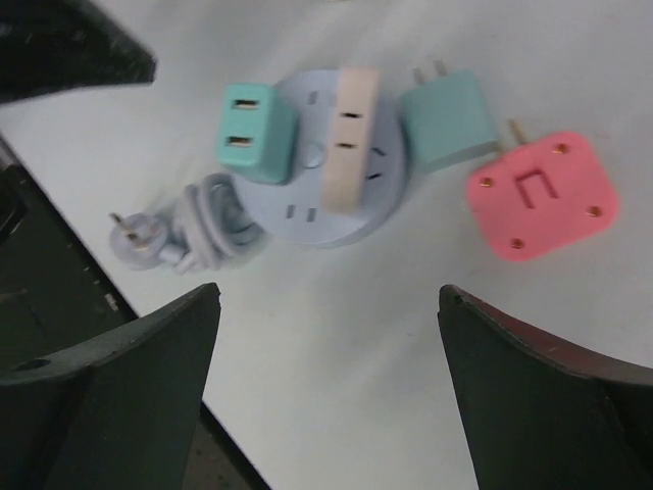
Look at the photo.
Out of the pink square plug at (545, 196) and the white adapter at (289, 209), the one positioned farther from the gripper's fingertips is the pink square plug.
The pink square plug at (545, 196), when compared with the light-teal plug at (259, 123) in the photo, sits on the right.
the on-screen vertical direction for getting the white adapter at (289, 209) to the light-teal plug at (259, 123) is up
